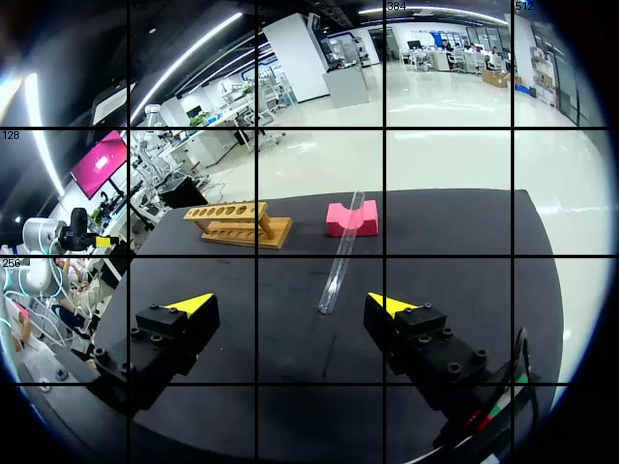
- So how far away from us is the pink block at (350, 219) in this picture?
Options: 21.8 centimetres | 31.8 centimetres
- 31.8 centimetres
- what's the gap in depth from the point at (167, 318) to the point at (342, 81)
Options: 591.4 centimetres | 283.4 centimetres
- 283.4 centimetres
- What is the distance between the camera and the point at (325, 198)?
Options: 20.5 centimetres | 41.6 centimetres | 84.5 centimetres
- 41.6 centimetres
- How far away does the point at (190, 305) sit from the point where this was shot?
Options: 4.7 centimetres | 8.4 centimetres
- 8.4 centimetres
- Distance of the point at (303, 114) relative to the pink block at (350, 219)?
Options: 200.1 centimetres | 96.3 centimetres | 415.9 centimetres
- 415.9 centimetres
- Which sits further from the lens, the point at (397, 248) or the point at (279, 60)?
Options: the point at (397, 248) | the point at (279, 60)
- the point at (279, 60)
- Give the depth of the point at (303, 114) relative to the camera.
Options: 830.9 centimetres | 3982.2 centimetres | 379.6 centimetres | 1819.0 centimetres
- 379.6 centimetres
